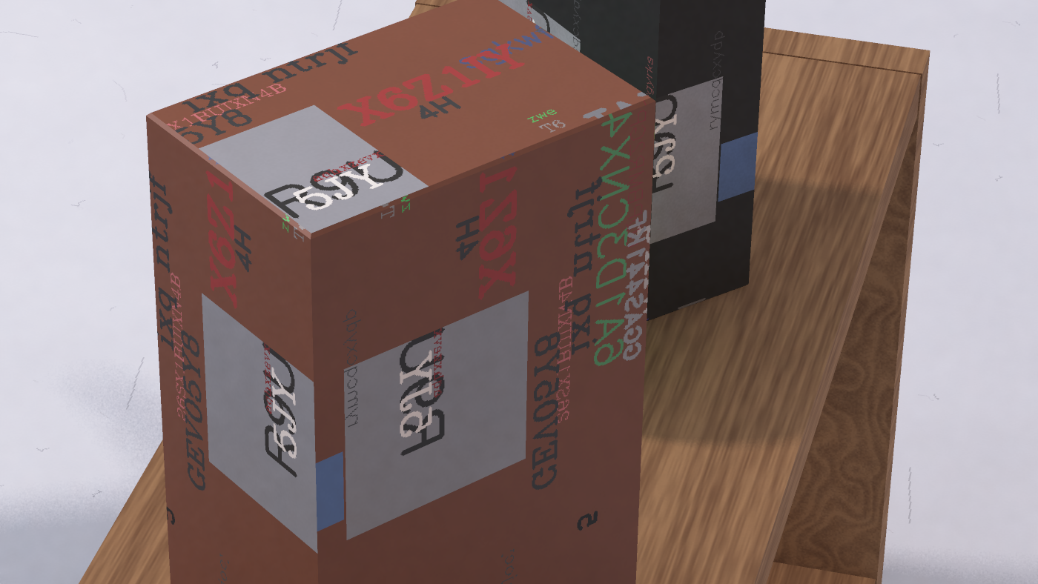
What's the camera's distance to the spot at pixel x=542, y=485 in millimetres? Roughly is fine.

813 mm

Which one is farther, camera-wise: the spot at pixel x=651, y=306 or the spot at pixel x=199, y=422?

the spot at pixel x=651, y=306

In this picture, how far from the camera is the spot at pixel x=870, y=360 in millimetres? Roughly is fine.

1188 mm

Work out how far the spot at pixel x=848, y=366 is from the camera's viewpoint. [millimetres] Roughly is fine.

1192 mm

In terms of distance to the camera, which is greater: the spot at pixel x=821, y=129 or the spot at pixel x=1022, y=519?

the spot at pixel x=1022, y=519

